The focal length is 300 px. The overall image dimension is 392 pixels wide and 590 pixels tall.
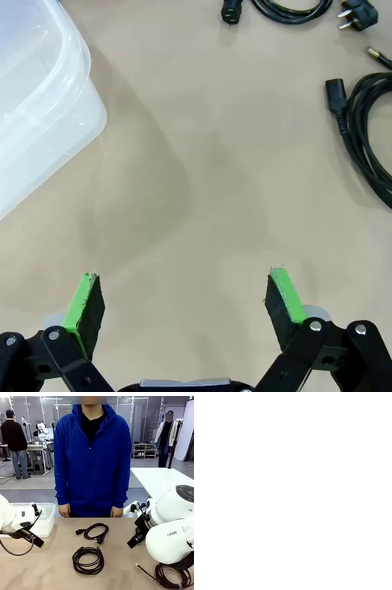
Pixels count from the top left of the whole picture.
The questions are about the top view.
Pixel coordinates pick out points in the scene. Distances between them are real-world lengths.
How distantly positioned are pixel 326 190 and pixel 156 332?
0.190 m

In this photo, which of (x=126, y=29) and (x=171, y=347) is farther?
(x=126, y=29)

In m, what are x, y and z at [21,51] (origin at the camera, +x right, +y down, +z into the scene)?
(-0.197, -0.166, 0.269)

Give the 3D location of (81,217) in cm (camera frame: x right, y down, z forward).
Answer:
(-10.3, 1.9, 25.2)

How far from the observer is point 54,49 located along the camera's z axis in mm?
268

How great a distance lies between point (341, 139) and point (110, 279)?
0.240 metres

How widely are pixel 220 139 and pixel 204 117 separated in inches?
0.98

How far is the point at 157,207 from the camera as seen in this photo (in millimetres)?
248

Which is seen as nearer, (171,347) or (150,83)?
(171,347)

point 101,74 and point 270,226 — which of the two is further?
point 101,74

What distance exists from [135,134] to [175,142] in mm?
37

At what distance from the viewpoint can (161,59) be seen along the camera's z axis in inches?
10.47

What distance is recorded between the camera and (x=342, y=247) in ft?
0.760

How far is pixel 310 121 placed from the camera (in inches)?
9.73

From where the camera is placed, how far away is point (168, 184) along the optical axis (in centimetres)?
25.0

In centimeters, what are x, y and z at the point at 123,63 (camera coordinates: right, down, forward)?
(-7.2, -13.1, 26.9)

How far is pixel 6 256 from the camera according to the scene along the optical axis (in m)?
0.253

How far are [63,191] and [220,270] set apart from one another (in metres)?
0.158

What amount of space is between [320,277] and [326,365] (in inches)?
5.84

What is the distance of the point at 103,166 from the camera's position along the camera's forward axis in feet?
0.840

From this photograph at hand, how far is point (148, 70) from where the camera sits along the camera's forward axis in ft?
0.870
